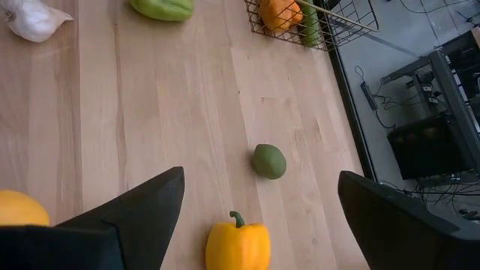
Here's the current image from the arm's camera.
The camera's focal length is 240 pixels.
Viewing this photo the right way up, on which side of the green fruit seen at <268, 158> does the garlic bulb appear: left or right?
left
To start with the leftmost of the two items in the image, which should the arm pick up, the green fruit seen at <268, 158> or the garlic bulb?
the garlic bulb
